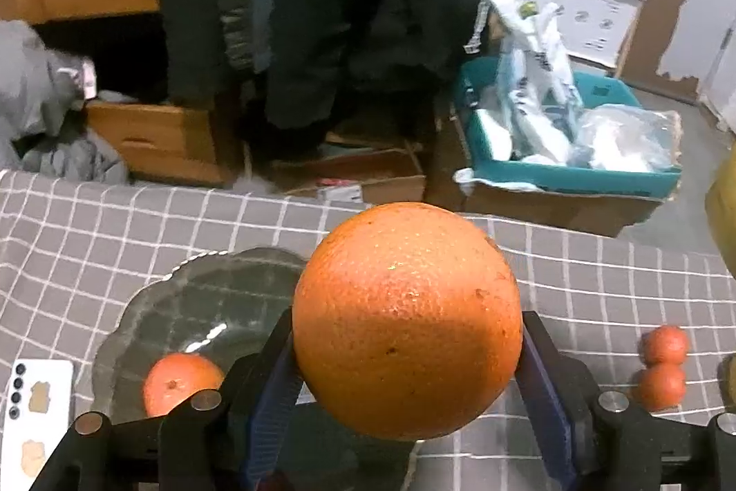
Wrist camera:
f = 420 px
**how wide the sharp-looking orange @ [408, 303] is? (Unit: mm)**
~53 mm

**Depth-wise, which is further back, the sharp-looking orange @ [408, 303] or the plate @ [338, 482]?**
The plate

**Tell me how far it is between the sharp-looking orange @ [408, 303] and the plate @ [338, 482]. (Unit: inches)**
~9.4 in

